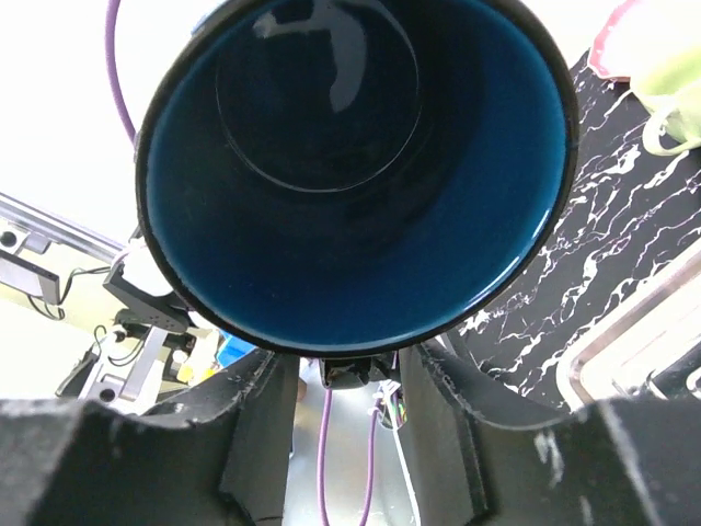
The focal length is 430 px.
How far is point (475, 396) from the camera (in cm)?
7.8
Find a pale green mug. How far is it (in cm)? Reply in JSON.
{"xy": [668, 88], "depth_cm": 42.2}
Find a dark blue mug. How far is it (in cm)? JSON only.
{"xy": [356, 163], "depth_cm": 15.1}
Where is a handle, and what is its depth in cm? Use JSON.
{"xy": [658, 119], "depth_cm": 39.4}
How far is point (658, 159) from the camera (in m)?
0.46
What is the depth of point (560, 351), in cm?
45.2
